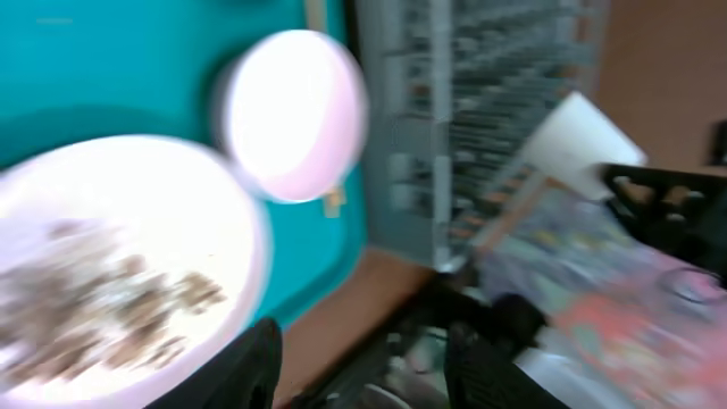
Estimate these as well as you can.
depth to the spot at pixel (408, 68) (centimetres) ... 30.5
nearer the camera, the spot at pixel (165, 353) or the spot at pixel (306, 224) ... spot at pixel (165, 353)
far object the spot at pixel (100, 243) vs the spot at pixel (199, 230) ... spot at pixel (199, 230)
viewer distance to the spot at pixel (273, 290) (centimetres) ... 34.0
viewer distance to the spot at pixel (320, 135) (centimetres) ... 31.6
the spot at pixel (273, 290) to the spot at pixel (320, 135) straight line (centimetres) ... 14.7
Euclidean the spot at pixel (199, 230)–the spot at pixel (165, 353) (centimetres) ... 9.4
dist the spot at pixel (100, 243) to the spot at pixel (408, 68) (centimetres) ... 25.3
